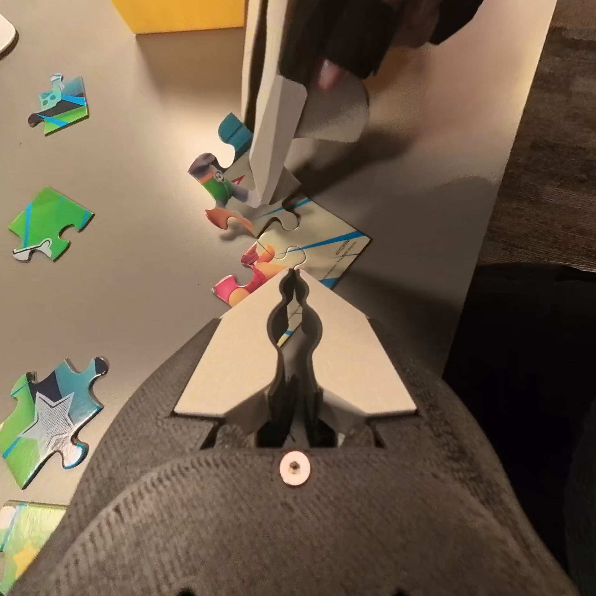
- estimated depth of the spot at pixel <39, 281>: 17.9cm
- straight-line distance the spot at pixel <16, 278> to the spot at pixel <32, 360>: 6.7cm
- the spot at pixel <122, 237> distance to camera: 18.1cm
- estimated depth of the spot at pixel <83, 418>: 14.7cm
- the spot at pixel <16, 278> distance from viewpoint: 18.2cm
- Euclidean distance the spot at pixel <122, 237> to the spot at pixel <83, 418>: 12.0cm
